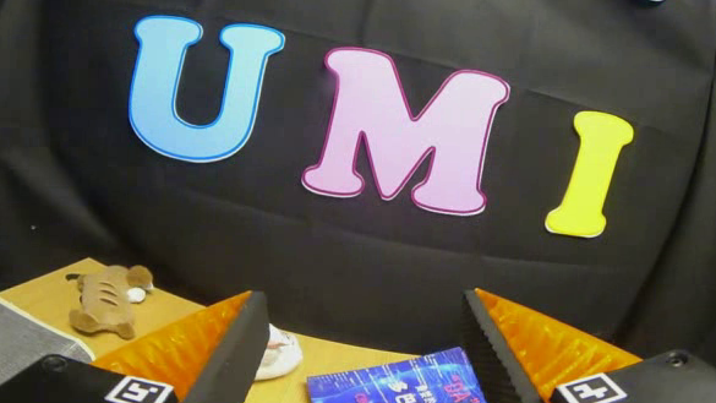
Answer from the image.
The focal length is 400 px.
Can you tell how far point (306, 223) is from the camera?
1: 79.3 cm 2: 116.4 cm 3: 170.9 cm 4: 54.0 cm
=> 1: 79.3 cm
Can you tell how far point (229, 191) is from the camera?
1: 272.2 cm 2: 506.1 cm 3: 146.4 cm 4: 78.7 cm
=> 4: 78.7 cm
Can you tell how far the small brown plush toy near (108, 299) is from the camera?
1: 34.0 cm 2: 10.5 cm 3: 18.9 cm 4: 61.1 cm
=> 4: 61.1 cm
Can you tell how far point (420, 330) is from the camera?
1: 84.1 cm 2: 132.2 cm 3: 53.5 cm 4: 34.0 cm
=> 1: 84.1 cm
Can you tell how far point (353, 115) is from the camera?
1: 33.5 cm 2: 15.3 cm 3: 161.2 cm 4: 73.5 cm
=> 4: 73.5 cm
